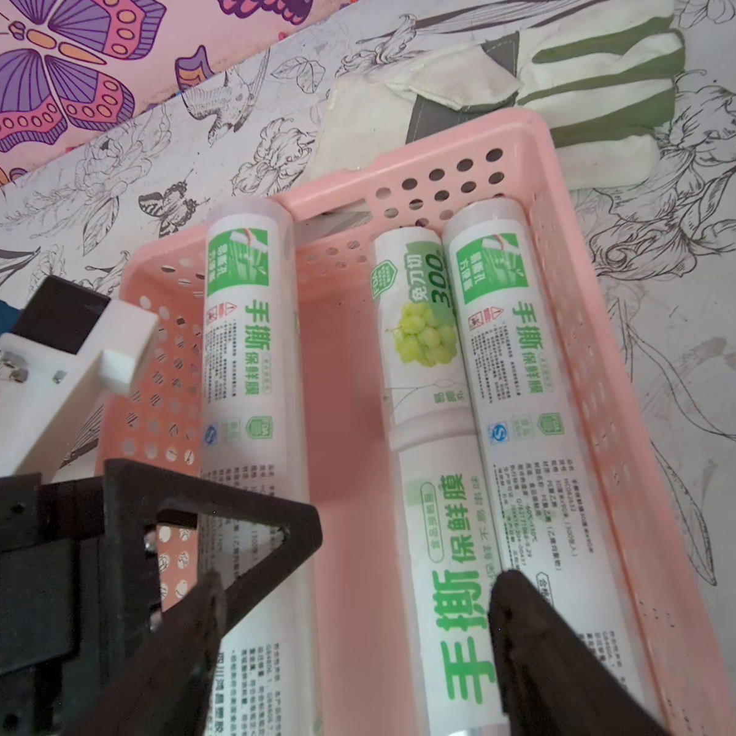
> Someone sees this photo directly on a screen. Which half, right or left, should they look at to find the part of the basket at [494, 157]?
right
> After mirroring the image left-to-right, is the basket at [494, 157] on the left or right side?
left
